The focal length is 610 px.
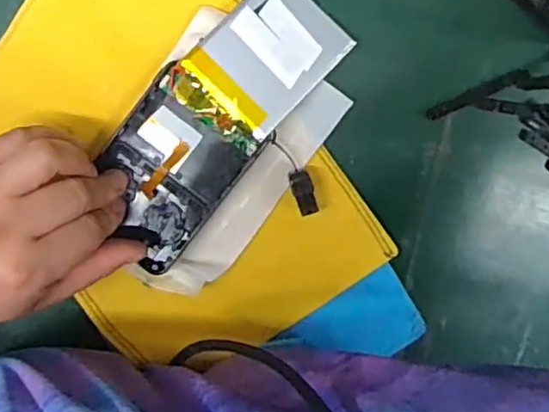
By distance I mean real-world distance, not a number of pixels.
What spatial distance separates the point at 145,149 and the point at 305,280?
0.122m

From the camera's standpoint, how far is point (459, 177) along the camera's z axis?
0.374 meters

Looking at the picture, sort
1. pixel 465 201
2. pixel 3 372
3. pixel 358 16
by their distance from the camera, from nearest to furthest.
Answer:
pixel 3 372 < pixel 358 16 < pixel 465 201

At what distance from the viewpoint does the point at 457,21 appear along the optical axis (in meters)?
0.353

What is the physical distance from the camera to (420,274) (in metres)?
0.387

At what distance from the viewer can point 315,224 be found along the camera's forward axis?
365 millimetres

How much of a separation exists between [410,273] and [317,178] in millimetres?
83

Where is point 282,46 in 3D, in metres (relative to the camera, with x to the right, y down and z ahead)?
(0.004, -0.087, 0.330)

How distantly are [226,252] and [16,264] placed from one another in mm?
124

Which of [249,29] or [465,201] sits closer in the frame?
[249,29]

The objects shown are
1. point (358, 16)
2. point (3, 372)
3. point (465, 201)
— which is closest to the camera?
point (3, 372)

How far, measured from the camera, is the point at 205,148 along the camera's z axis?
13.66 inches

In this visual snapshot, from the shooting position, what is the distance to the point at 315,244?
1.208 ft

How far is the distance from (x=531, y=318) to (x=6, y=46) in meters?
0.350

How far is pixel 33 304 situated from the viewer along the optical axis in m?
0.313

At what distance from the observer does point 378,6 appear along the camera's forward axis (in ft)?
1.136

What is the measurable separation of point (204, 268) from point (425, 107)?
15.9 cm

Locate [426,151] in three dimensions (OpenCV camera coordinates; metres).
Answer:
(0.088, -0.033, 0.367)

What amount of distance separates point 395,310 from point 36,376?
0.681ft

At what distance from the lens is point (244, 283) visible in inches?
14.74

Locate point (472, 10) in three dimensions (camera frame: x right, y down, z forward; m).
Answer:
(0.113, -0.112, 0.352)

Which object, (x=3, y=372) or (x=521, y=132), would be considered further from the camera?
(x=521, y=132)

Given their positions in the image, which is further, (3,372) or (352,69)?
(352,69)
